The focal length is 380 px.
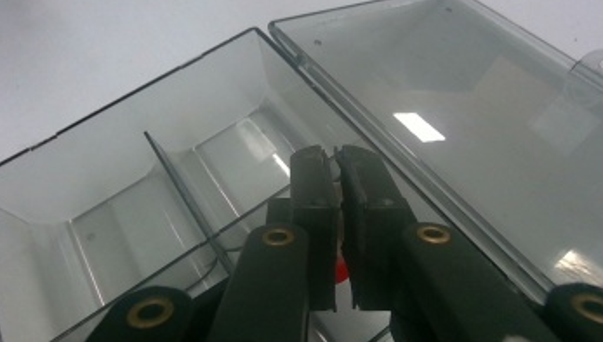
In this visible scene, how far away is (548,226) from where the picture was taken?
14.6 cm

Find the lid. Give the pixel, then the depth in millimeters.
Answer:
(496, 120), 174 millimeters

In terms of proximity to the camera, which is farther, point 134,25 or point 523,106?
point 134,25

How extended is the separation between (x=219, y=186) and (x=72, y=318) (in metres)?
0.078

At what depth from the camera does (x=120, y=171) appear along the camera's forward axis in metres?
0.166

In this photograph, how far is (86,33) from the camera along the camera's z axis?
23.8cm

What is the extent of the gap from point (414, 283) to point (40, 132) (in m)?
0.212

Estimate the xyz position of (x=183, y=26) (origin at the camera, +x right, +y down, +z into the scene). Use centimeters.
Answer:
(-7.1, -8.7, 23.1)

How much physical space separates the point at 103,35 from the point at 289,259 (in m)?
0.229

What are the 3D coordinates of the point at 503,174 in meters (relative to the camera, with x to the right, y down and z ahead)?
(0.086, 0.002, 0.160)

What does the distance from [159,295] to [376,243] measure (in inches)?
1.67

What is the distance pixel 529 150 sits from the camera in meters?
0.165

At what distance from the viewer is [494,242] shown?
5.71 inches

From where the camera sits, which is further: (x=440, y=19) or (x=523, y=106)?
(x=440, y=19)

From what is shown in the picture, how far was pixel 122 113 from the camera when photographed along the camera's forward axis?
0.146 meters

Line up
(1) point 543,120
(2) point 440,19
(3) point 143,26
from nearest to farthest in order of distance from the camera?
(1) point 543,120, (2) point 440,19, (3) point 143,26

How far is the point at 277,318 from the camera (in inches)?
2.10

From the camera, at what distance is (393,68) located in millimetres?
197
